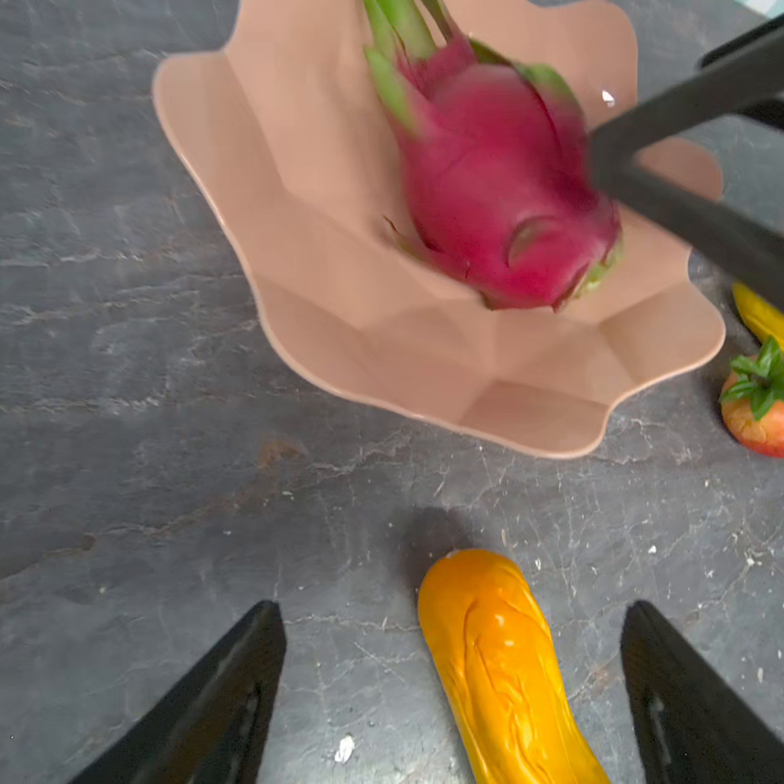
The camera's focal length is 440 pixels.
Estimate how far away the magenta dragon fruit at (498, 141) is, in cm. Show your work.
True span ≈ 7.6 cm
Edge pixels: (401, 176), (582, 112)
Span in pixels = √((582 - 401)² + (176 - 112)²) = 192 px
Distance from the camera = focal length × true span / span in pixels = 440 × 7.6 / 192 = 17.4 cm
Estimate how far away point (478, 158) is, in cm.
16.9
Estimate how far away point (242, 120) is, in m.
0.171
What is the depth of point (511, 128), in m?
0.168
